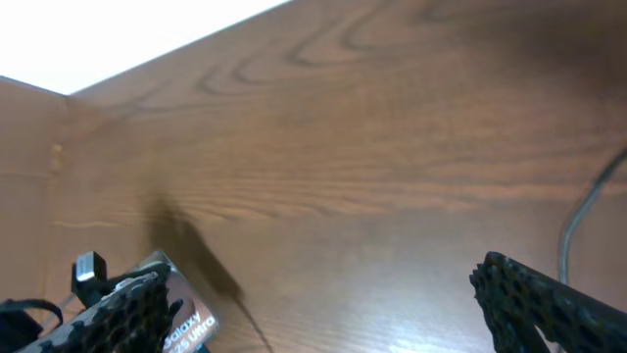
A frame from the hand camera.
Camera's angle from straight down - 29 deg
